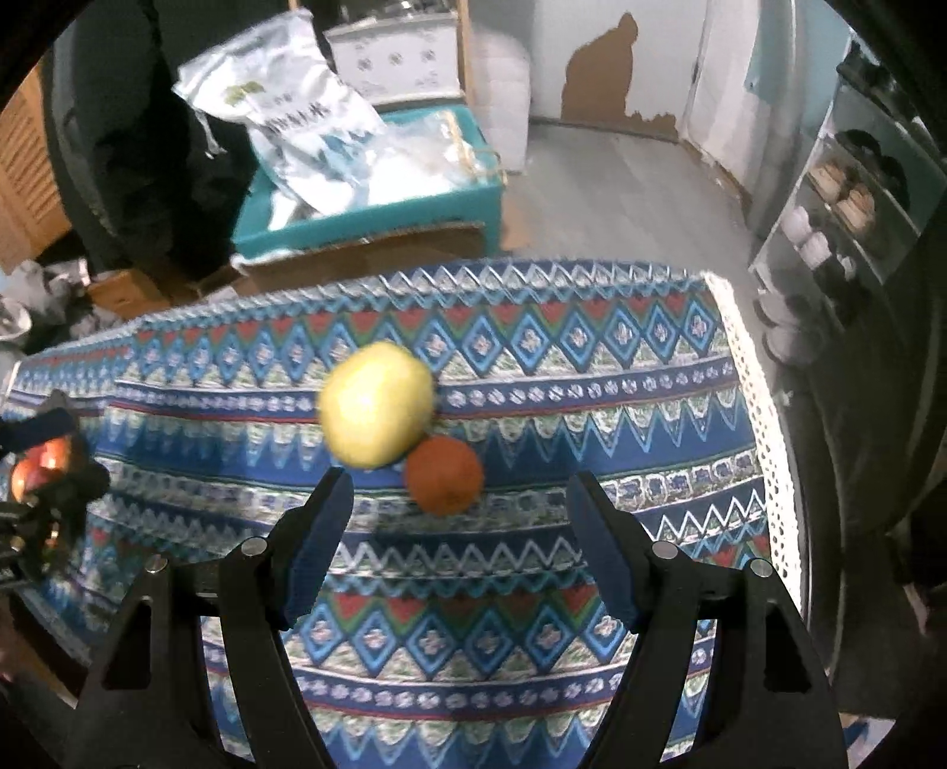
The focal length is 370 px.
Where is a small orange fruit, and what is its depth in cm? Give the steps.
Pixel: (444, 477)
Edges: (415, 448), (472, 504)
Apparent size = sqrt((472 - 415)^2 + (504 - 448)^2) = 80 px
Physical size: about 4.6 cm
Distance = focal length * physical size / apparent size = 370 * 4.6 / 80 = 21.3 cm
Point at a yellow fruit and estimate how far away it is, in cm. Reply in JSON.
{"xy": [377, 405], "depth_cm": 20.0}
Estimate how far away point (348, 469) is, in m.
0.242
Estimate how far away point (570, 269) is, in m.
0.278
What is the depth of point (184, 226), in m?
0.492
